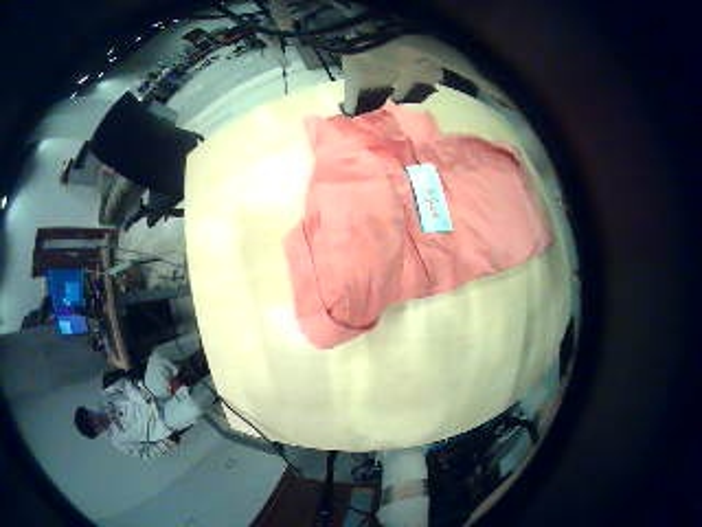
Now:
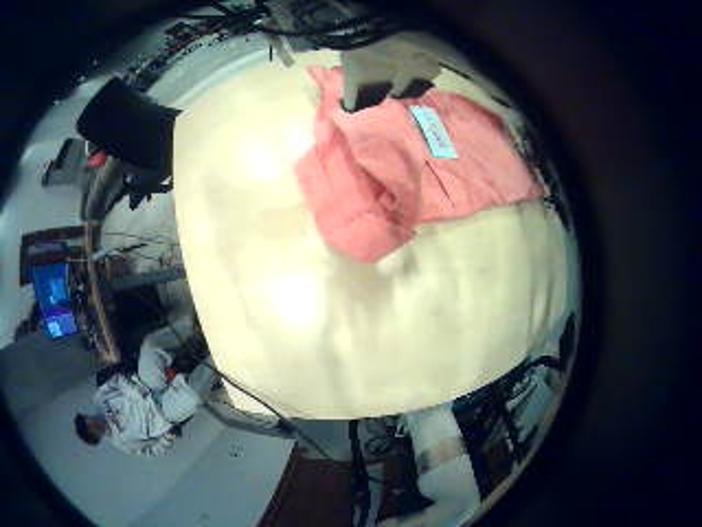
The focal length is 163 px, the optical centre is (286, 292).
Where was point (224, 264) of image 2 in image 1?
[225, 314]
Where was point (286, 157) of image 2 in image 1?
[278, 226]
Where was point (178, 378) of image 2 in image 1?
[182, 390]
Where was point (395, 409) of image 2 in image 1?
[366, 448]
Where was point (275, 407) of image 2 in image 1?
[263, 431]
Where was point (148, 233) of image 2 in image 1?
[164, 249]
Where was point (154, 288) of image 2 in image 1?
[165, 303]
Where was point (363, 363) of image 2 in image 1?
[336, 408]
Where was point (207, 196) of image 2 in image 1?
[212, 251]
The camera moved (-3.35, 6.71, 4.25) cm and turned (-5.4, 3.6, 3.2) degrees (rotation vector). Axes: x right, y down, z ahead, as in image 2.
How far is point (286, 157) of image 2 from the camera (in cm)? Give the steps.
Same point in image 1: (278, 226)
Lens distortion: too large to triangulate
Estimated depth ~ 19.0 cm
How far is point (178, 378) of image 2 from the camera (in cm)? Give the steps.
Same point in image 1: (182, 390)
Lens distortion: too large to triangulate
Estimated depth ~ 78.1 cm
